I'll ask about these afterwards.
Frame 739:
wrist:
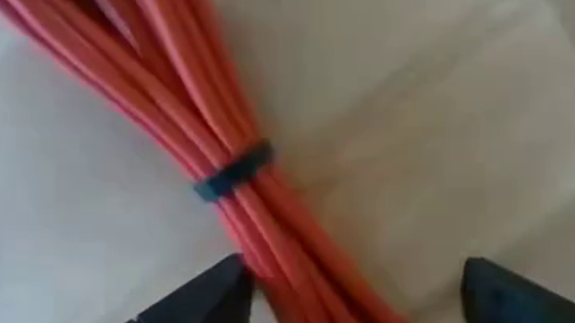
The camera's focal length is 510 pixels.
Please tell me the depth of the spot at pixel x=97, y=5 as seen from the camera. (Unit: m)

About 0.086 m

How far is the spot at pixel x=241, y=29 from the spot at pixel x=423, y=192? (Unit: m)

About 0.044 m

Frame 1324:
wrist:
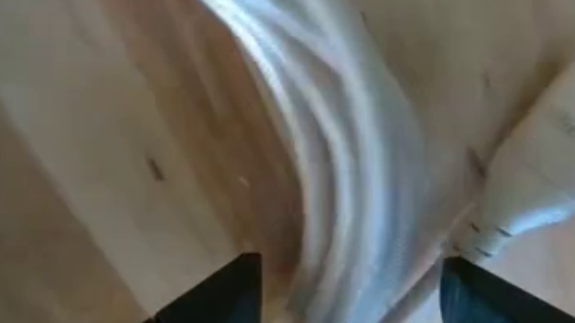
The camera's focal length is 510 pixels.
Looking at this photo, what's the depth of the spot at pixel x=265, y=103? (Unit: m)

About 0.101 m

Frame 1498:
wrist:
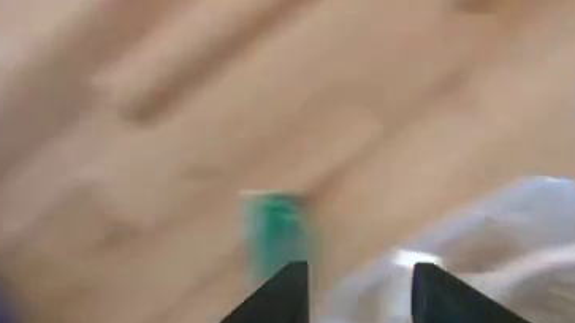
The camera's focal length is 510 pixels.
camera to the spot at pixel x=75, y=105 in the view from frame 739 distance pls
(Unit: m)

About 0.092 m

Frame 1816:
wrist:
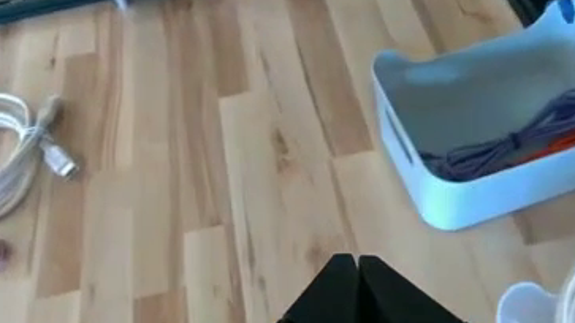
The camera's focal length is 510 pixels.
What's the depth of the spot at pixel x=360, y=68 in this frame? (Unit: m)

About 0.521 m

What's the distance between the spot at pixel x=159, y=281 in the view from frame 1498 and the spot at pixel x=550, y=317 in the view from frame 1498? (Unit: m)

About 0.230 m

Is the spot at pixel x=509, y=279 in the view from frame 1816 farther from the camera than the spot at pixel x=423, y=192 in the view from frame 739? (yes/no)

Yes

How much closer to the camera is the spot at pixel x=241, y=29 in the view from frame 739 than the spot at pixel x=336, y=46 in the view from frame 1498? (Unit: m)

0.238 m

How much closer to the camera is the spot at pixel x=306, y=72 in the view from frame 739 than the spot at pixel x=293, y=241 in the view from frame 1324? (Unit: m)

0.022 m

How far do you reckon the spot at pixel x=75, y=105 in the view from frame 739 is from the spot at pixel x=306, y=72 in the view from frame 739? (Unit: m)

About 0.041 m

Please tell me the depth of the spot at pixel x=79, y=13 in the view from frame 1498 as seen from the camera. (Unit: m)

About 0.327 m

